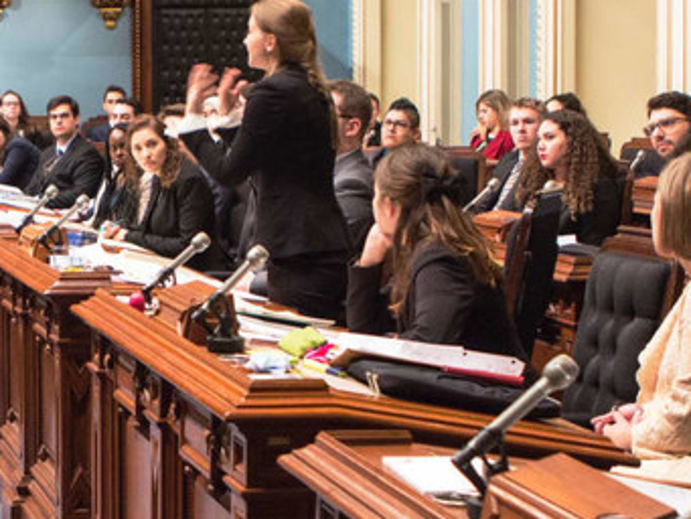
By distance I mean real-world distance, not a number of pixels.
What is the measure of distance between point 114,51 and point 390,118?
795cm

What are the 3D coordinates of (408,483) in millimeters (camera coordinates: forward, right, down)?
(2040, 75, 268)

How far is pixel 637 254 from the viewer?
3.97 metres

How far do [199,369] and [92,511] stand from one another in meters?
1.51

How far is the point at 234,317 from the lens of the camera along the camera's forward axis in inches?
117

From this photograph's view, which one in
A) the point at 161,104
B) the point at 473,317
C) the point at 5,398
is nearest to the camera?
the point at 473,317

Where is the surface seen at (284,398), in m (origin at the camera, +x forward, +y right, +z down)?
(2.52, -0.09, 0.21)

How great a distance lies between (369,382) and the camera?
2.58 metres

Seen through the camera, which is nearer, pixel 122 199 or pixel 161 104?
pixel 122 199

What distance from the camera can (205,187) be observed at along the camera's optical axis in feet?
21.5

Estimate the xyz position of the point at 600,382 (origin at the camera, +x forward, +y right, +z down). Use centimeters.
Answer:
(401, 60, 29)

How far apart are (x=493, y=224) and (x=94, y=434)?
9.00ft

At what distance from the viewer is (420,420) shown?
2.41 metres

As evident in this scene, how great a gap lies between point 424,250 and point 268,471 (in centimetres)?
84

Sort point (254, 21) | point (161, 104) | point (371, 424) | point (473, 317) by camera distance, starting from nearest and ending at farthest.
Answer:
1. point (371, 424)
2. point (473, 317)
3. point (254, 21)
4. point (161, 104)

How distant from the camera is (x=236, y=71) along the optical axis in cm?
426

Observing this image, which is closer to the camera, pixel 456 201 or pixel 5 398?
pixel 456 201

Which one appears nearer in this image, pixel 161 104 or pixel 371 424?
pixel 371 424

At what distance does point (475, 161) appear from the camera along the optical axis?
8.91 meters

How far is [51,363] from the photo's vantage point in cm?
460

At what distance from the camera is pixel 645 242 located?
156 inches

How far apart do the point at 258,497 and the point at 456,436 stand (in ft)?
1.15

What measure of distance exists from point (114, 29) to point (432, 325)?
1274cm
